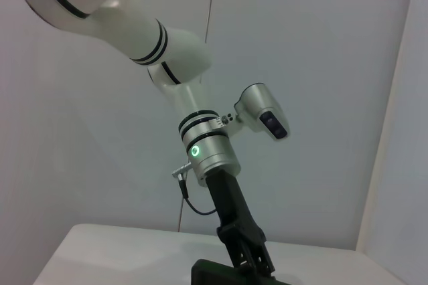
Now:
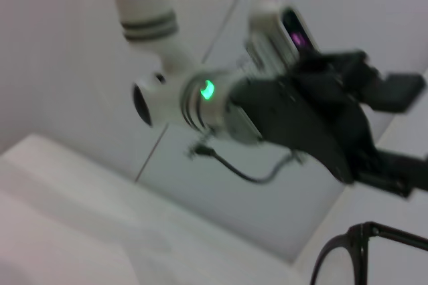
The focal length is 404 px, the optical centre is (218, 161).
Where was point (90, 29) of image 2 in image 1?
[95, 123]
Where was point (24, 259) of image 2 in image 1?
out of view
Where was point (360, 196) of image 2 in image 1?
[396, 175]
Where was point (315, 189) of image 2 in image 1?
[351, 185]
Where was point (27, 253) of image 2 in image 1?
out of view
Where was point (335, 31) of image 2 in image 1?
[307, 38]
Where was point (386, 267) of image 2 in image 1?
out of view
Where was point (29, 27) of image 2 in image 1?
[45, 142]
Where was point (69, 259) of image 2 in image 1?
out of view
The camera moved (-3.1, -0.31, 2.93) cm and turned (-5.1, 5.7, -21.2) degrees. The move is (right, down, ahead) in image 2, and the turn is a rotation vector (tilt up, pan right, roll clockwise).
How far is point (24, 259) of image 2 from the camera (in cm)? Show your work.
Same point in image 1: out of view, so can't triangulate
Depth by eye ≈ 37.8 cm
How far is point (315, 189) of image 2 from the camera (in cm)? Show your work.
Same point in image 1: (351, 185)
Lens distortion: small
With the camera's turn undone = (351, 185) rotated by (5.1, -5.7, 21.2) degrees = (297, 187)
Parallax in x = 297 - 315 = -18 px
Pixels from centre = 297 - 218 = 79 px
Depth = (focal length * move right - pixels from centre * move ahead) / parallax = (404 * (-3.1) - 79 * 2.93) / (-18) = (-1252.4 - 231.47) / (-18) = -1483.87 / (-18) = 82.4 cm
